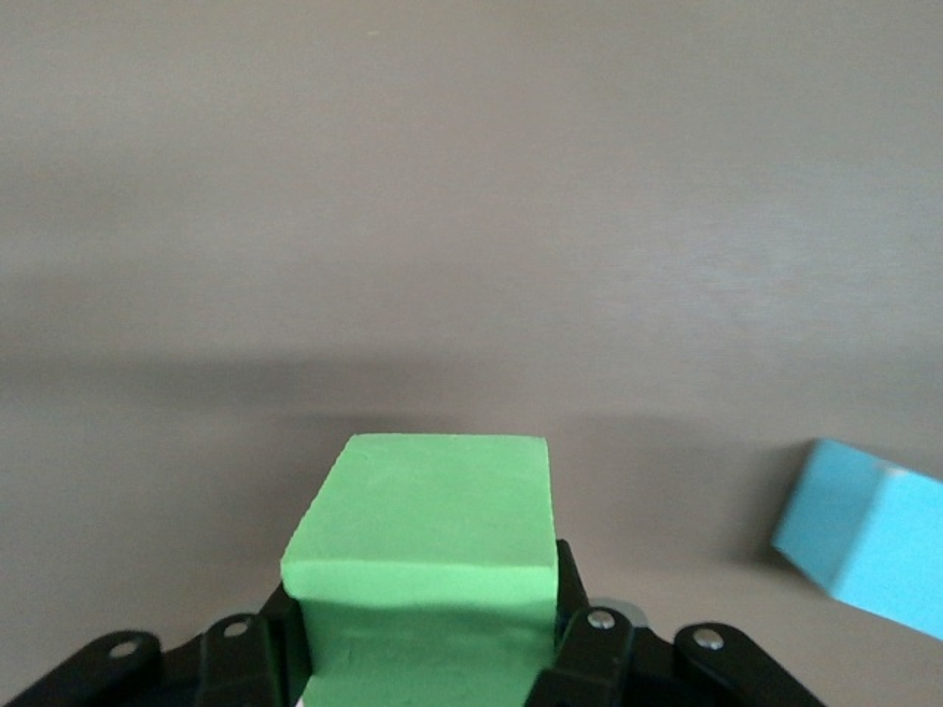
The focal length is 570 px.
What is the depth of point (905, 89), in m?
0.277
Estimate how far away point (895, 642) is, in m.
0.291
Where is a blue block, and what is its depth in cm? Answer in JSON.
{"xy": [870, 538], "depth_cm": 23.3}
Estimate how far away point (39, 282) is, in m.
0.326
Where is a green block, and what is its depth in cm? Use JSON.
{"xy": [425, 575], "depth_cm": 11.9}
